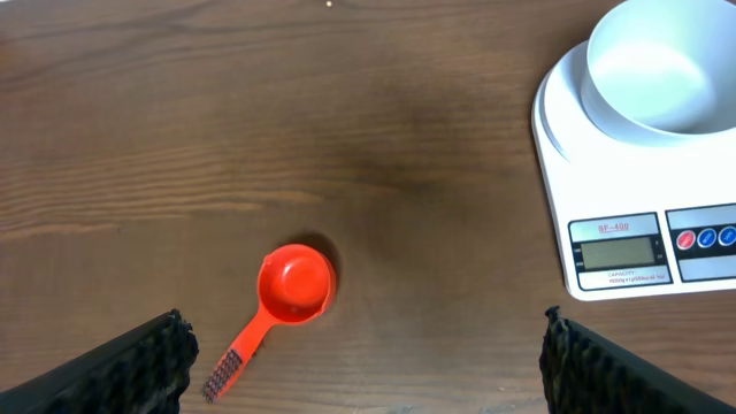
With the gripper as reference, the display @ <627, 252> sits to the right.
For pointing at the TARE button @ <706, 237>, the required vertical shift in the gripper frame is down.
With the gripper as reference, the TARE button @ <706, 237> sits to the right.
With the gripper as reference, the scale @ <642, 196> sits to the right.
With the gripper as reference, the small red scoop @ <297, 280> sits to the left.
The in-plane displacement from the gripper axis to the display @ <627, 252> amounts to 199 mm right and 85 mm down.
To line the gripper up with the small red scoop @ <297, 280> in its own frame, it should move 64 mm left and 130 mm down.
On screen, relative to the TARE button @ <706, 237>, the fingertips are lower.
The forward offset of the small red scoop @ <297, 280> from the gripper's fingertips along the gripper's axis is 196 mm.
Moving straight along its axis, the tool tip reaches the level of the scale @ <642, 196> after 196 mm.
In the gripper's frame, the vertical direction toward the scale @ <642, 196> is down.
